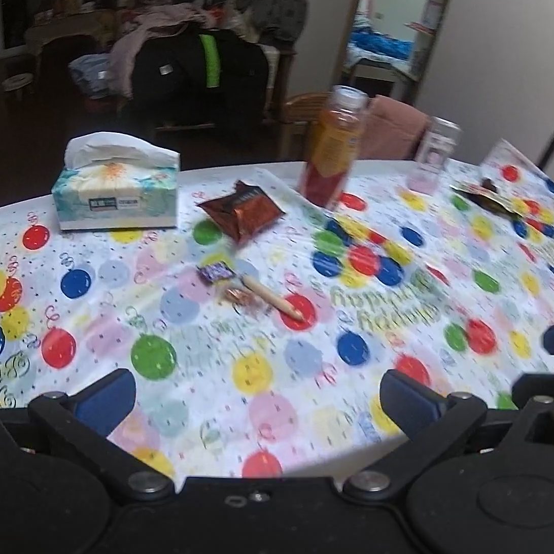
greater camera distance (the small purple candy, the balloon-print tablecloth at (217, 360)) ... the small purple candy
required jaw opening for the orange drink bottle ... 6 cm
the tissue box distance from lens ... 42 cm
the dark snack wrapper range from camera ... 64 cm
